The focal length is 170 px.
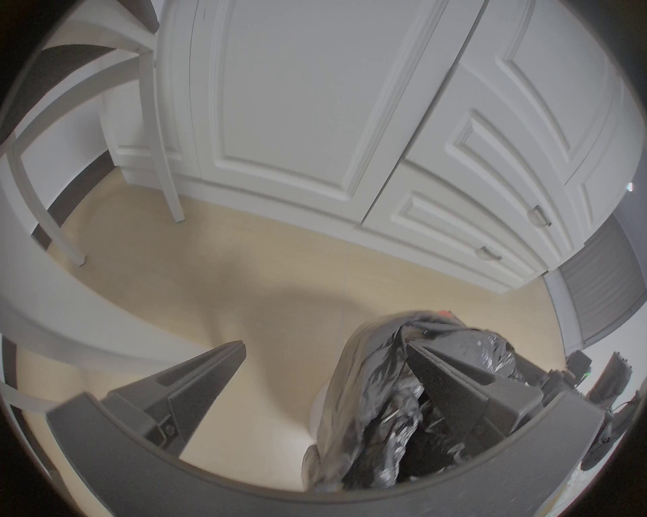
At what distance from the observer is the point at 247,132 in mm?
259

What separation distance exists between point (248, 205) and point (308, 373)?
1.320 ft

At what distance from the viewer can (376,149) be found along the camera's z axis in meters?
0.259

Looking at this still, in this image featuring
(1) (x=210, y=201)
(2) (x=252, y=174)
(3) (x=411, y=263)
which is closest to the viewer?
(2) (x=252, y=174)

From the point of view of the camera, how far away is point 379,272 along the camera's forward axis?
1.485 ft

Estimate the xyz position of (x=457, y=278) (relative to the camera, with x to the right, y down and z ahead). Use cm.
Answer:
(48.7, 6.9, 53.2)

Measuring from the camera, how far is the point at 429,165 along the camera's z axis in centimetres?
25.3

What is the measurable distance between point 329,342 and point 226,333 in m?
0.196

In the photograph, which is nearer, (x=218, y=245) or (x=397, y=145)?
(x=397, y=145)

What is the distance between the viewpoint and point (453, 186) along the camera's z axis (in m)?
0.274

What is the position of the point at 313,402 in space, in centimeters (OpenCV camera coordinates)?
(-1.7, 25.1, 25.3)

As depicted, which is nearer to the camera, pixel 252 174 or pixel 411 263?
pixel 252 174

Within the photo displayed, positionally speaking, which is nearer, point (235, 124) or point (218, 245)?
point (235, 124)

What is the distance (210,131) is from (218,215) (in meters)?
0.212

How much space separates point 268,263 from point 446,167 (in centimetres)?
40.2

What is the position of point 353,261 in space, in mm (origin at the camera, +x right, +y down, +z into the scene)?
(79, 6, 449)

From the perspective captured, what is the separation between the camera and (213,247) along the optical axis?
362 millimetres

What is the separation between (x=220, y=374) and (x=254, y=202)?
0.406m

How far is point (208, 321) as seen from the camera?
279mm

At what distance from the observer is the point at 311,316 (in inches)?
13.45

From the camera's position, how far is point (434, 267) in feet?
1.655

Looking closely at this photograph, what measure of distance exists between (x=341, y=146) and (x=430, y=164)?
16.0 centimetres

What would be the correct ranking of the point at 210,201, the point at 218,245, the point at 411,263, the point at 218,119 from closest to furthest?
1. the point at 218,119
2. the point at 218,245
3. the point at 210,201
4. the point at 411,263
